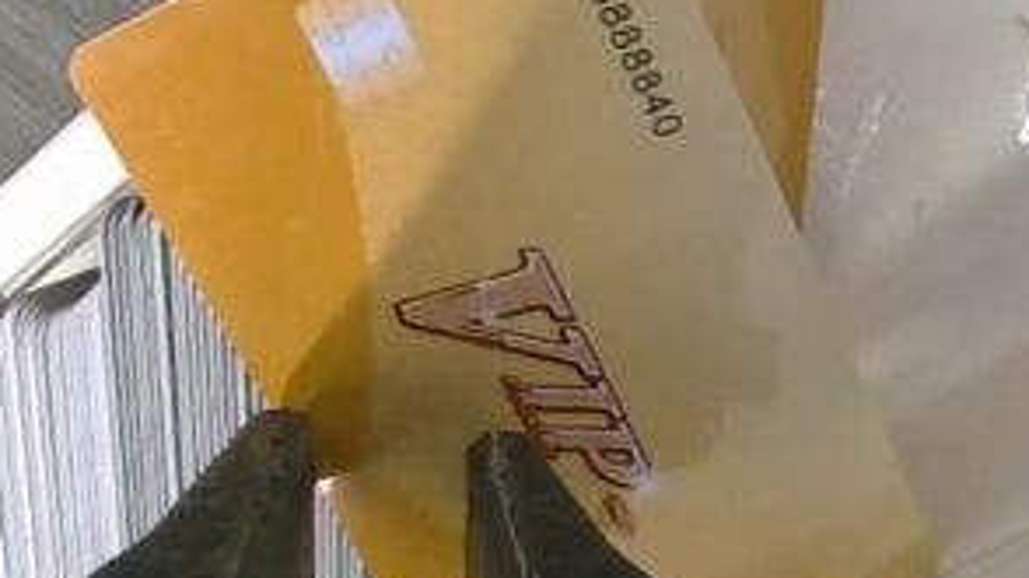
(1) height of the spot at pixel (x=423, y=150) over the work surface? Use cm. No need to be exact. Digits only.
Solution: 6
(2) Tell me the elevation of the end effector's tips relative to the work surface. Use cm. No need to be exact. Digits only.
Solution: 6
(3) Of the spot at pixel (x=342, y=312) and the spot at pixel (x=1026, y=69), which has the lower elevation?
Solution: spot at pixel (x=1026, y=69)
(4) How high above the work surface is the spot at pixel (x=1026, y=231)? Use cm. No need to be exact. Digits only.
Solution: 0
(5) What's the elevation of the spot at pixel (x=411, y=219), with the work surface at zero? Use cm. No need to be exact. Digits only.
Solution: 6
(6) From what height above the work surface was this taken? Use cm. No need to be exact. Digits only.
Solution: 19
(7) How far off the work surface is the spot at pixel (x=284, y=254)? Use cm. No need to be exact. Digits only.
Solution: 7
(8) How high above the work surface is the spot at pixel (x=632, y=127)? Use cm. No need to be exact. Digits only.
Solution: 6
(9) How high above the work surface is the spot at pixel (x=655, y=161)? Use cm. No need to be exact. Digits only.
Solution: 6
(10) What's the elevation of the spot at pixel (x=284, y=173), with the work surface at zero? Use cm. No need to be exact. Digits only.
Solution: 7
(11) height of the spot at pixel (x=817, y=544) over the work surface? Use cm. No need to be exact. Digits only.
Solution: 6
